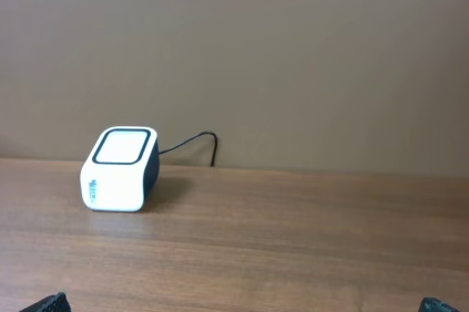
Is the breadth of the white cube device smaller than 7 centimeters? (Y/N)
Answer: N.
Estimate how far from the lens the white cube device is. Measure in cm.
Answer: About 48.0 centimeters.
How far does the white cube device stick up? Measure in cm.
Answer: About 8.6 centimeters.
